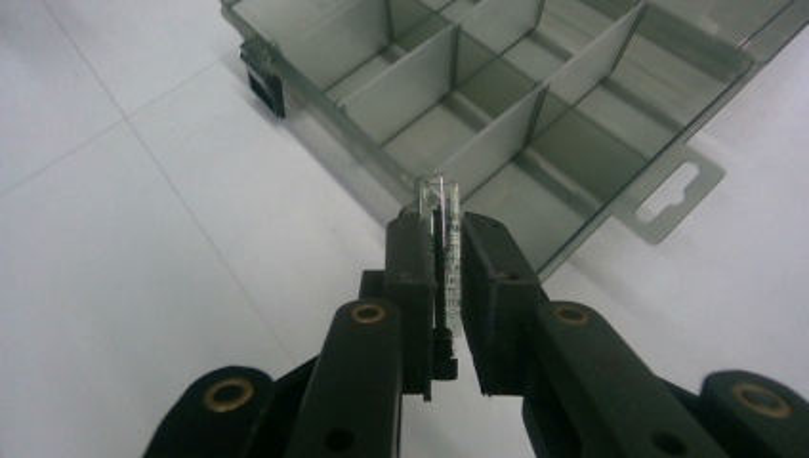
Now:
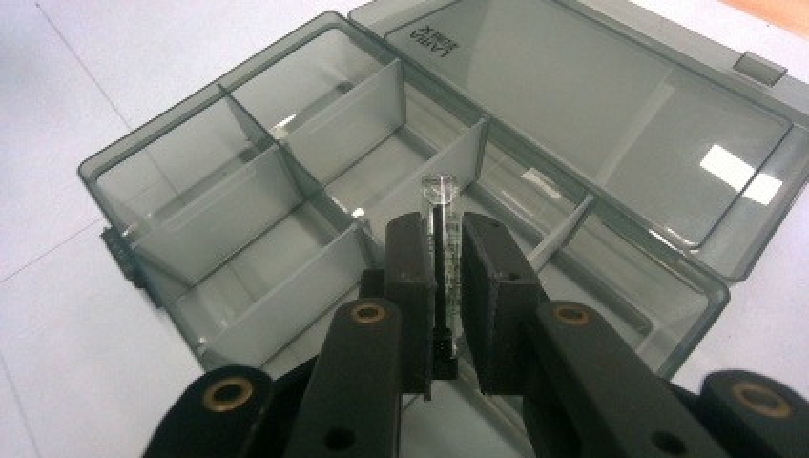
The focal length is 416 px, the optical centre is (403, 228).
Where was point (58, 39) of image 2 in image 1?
out of view
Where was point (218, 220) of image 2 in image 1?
[330, 40]
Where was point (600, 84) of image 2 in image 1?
out of view
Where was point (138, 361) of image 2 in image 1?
[262, 159]
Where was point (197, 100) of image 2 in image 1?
out of view
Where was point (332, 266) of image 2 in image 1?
[429, 65]
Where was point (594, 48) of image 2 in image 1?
out of view
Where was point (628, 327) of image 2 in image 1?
[665, 130]
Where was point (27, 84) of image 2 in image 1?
out of view
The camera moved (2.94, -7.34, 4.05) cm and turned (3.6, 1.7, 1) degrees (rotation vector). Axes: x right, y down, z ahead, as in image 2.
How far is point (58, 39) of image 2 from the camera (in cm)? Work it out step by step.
In image 1: out of view, so can't triangulate
Estimated depth ≈ 26.0 cm
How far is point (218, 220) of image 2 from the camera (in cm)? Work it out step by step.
In image 1: (330, 40)
Lens distortion: small
With the camera's turn undone = (330, 40) rotated by (-3.6, -1.7, -1) degrees = (316, 71)
Disparity in y = 71 - 220 = -149 px
Pixels from centre = 71 - 228 = -157 px
Depth = (focal length * move down - pixels from centre * move ahead) / disparity = (416 * (-7.34) - (-157) * 4.05) / (-149) = (-3053.44 - (-635.85)) / (-149) = -2417.59 / (-149) = 16.2 cm
